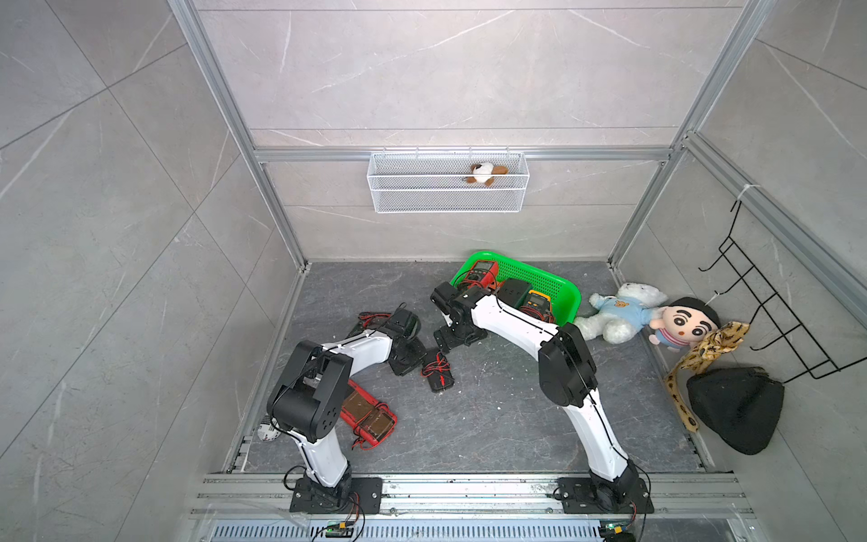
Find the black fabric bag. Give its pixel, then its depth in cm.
(744, 405), 67.1 cm
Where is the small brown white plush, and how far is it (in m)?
(481, 172), 0.890 m
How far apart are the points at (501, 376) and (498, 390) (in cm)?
4.6
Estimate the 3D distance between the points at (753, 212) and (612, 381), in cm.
51.5
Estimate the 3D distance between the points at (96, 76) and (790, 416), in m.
1.391
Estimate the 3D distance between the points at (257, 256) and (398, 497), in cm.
77.8
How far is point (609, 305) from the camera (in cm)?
102.6
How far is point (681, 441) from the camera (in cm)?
82.9
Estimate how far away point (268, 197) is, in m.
1.016
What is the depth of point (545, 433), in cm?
84.1
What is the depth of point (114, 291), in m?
0.562
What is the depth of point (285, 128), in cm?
89.9
